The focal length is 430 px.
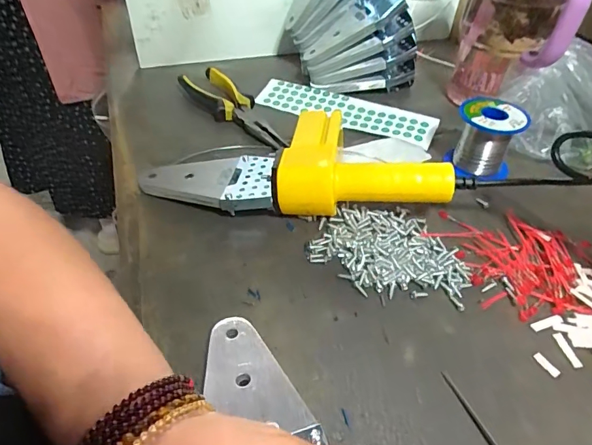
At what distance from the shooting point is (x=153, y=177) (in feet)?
1.306

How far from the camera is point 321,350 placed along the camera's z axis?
293mm

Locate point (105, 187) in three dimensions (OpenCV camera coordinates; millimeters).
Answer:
(-479, -88, 1075)

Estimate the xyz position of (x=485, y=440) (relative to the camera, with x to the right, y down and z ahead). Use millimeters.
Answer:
(113, 130, 256)

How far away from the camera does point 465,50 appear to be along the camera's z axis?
1.795 ft

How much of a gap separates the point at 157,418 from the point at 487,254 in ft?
0.936

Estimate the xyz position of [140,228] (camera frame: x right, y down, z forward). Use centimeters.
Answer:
(-13.6, 0.5, 37.2)

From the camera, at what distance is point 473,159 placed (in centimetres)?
43.9

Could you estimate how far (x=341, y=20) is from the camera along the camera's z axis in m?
0.550

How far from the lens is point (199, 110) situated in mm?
511

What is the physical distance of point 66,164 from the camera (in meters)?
1.039

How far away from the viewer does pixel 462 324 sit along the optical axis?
0.316m

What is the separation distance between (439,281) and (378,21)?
0.334 metres

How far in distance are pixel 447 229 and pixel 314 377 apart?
0.187 metres

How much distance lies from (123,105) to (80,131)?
52.2 centimetres

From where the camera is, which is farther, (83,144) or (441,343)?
(83,144)

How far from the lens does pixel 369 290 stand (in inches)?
13.04

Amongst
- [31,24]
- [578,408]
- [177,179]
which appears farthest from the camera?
[31,24]

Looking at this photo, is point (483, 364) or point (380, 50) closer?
point (483, 364)

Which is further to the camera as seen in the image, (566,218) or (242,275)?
(566,218)

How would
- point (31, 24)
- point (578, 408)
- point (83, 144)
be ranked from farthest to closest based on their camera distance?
point (83, 144)
point (31, 24)
point (578, 408)

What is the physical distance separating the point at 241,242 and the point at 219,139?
0.534ft

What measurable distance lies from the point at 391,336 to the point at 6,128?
1087 mm
